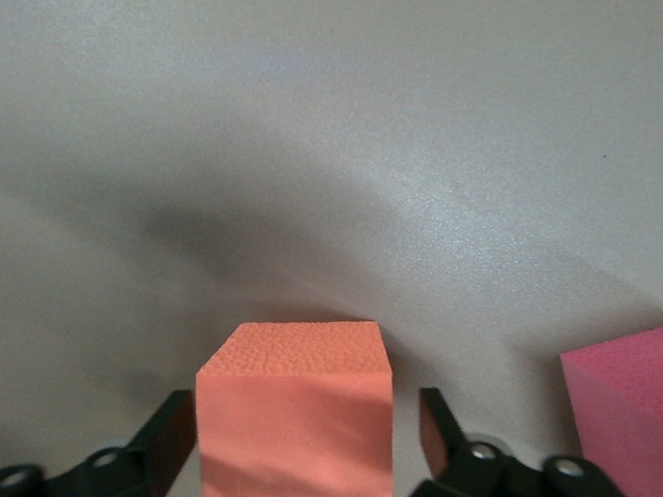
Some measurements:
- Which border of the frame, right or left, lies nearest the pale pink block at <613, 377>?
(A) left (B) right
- B
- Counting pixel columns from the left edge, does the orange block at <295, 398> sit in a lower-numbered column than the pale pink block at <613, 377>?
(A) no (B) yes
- B
